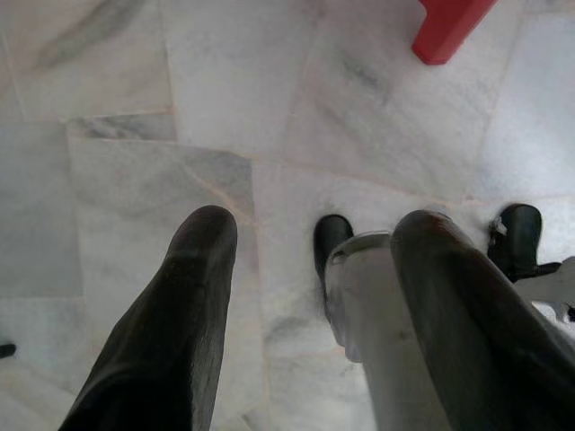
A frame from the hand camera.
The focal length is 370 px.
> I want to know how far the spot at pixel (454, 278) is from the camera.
70 millimetres
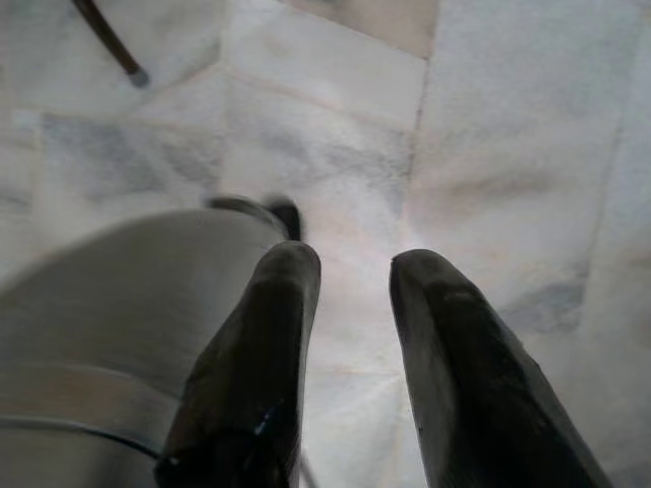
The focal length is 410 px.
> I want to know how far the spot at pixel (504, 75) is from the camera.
616 millimetres
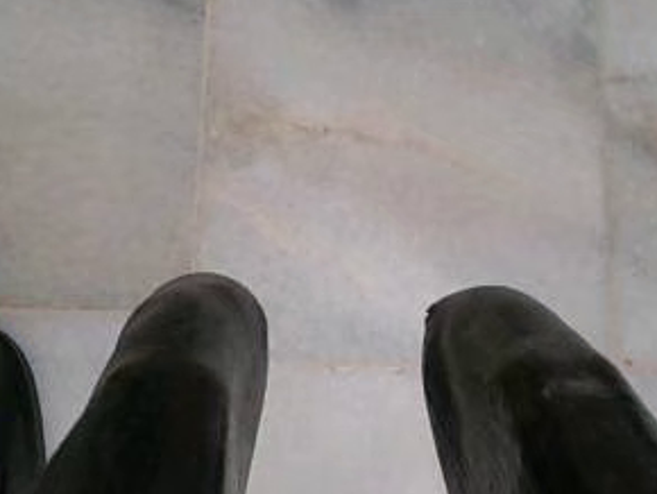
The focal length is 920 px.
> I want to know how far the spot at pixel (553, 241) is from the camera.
631 millimetres
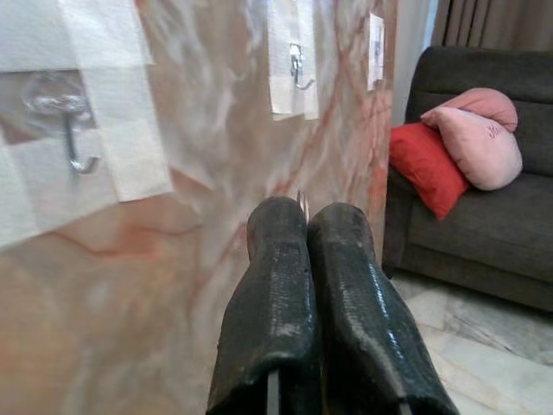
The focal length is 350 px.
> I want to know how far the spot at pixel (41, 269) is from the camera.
134 millimetres
